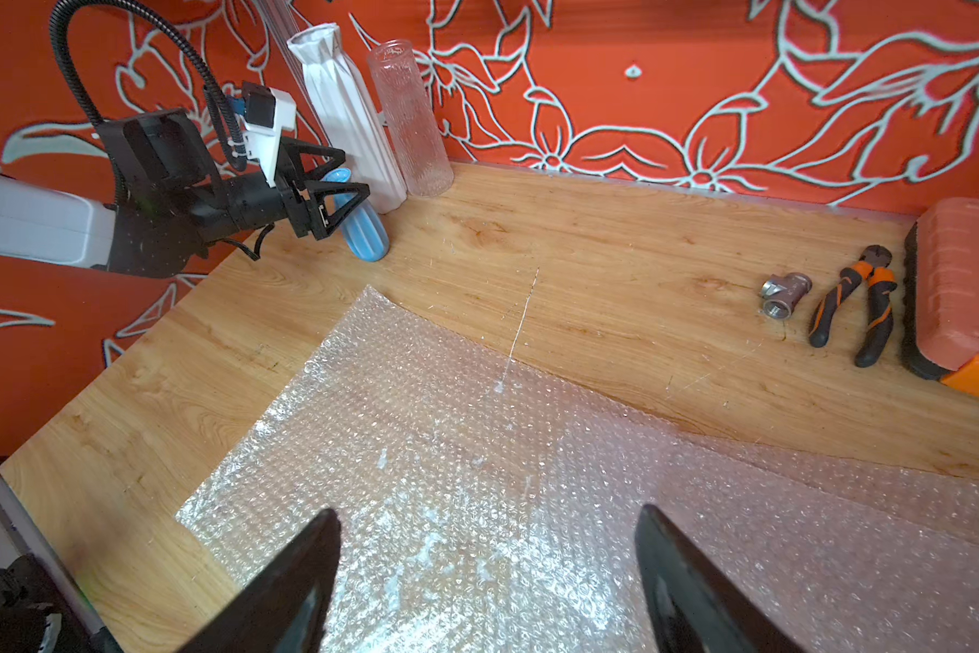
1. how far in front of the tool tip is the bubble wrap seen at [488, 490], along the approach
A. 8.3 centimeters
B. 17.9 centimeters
B
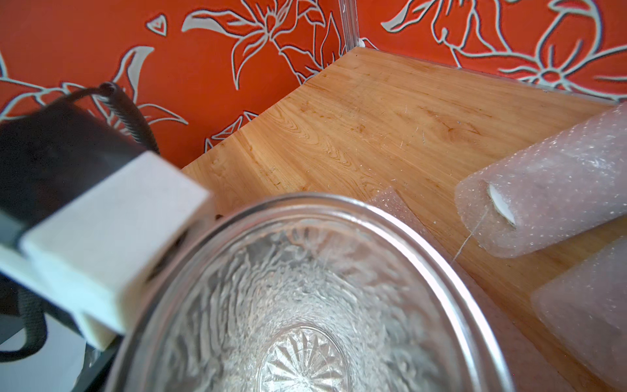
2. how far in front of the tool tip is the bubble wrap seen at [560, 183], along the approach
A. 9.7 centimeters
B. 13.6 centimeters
B
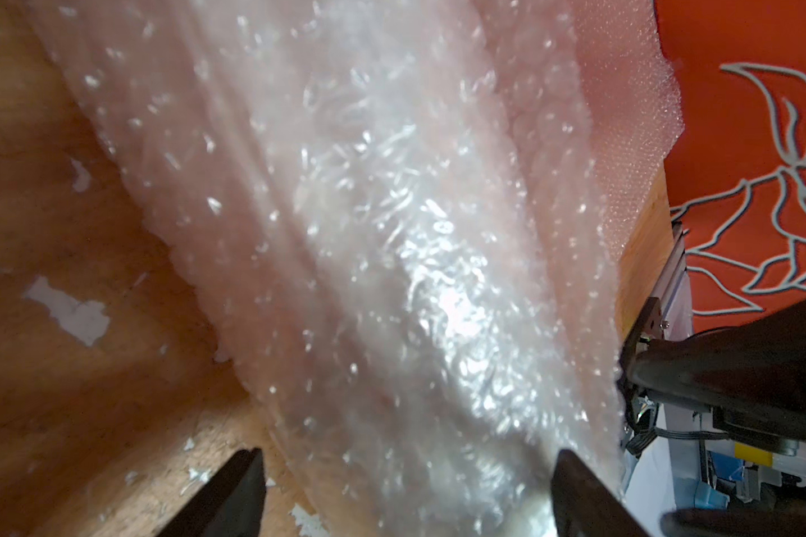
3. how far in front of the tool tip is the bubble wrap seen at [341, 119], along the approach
0.7 centimeters
